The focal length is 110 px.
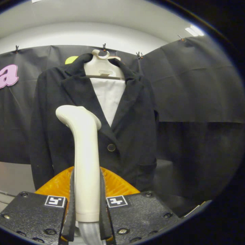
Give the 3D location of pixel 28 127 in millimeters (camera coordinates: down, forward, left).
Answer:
(40, 517, 603)

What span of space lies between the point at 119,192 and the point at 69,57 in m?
0.946

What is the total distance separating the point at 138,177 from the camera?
1.064 ft

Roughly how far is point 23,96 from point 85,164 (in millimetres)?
748

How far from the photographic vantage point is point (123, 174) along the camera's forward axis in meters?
0.298

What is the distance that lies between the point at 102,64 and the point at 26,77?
1.994 feet

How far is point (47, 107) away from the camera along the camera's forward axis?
22.1 cm

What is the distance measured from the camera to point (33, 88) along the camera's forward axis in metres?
0.515

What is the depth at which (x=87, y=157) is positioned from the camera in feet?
0.361

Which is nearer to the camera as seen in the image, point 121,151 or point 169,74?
point 121,151

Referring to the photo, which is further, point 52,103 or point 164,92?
point 164,92

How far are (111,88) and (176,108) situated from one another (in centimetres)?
60.4

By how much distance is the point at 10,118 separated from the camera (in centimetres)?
43.4

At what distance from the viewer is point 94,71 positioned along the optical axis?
1.007 ft

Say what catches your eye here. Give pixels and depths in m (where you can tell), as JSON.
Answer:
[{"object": "dark suit jacket", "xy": [58, 136], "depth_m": 0.224}, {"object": "garment steamer", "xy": [85, 159], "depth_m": 0.107}, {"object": "white hanger", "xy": [103, 68]}, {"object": "grey hose", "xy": [89, 233]}]

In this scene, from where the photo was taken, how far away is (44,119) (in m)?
0.218

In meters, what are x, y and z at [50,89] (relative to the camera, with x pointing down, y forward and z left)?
(-0.104, 0.228, 0.180)
